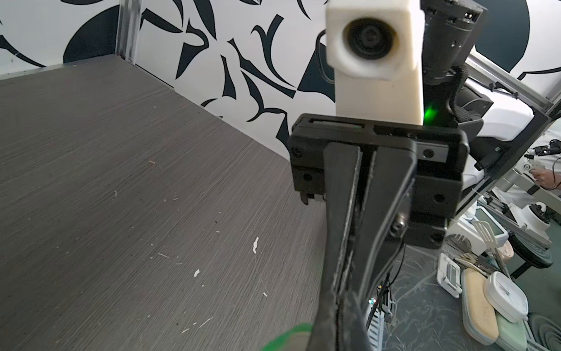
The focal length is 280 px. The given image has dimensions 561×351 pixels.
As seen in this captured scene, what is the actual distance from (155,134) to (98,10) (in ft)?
1.12

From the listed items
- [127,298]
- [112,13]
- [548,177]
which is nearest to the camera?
[127,298]

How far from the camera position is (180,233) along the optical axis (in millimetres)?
524

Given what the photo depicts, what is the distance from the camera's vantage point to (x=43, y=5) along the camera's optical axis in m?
0.64

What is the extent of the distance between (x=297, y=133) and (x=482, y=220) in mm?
923

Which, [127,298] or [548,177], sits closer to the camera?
[127,298]

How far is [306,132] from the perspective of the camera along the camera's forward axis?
155mm

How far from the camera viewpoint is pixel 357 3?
8.5cm

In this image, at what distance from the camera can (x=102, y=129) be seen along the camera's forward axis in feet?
2.05

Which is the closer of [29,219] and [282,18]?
[29,219]

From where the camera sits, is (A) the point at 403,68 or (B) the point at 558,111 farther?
(B) the point at 558,111

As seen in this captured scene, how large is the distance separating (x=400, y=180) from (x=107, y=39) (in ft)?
3.00

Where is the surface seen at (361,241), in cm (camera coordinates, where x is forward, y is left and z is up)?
(11.5, -3.5, -2.6)

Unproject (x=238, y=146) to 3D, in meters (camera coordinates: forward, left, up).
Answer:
(0.743, 0.100, 0.072)

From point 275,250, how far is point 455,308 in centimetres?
44.6

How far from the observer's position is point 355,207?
0.13 m

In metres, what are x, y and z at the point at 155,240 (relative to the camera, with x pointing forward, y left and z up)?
(0.503, 0.192, -0.094)

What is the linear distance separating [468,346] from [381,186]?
65.1cm

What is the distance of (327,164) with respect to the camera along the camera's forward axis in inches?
5.45

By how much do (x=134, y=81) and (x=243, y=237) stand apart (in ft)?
1.61

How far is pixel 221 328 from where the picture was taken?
44.5cm

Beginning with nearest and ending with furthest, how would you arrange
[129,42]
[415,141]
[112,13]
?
[415,141] < [112,13] < [129,42]

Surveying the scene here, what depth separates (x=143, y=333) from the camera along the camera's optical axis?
16.29 inches
